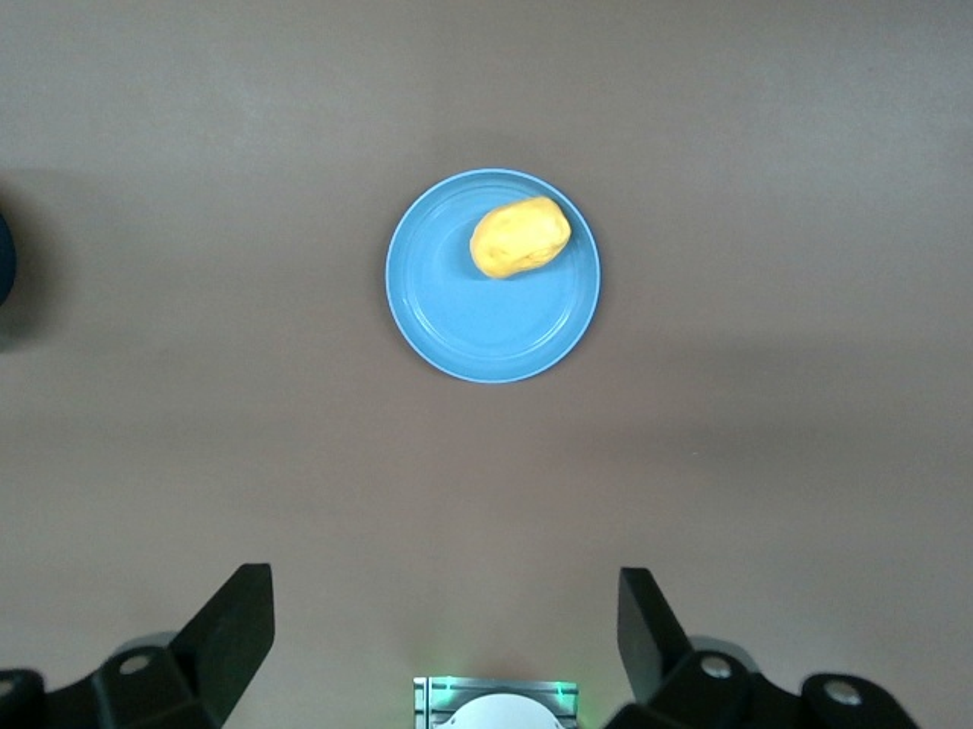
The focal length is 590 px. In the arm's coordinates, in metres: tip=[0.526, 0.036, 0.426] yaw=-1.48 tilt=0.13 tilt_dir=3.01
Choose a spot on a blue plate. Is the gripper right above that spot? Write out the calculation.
Blue plate: at (478, 327)
Going straight down, the gripper lands at: (487, 322)
Error right in the image: about -0.008 m
Error up in the image: about -0.004 m
Image right, in the arm's axes = (cos(yaw), sin(yaw)) = (cos(-1.48), sin(-1.48)) = (0.091, -0.996)
Image up, in the arm's axes = (-sin(yaw), cos(yaw)) = (0.996, 0.091)
Move = error right * image right + error up * image up = -0.008 * (0.091, -0.996) + (-0.004) * (0.996, 0.091) = (-0.005, 0.008) m
Goal = tip + move = (0.526, 0.036) + (-0.005, 0.008) = (0.521, 0.044) m
Length of the move = sqrt((-0.005)^2 + 0.008^2) = 0.009 m
Lined up (within 0.02 m)? 0.009 < 0.02, so yes
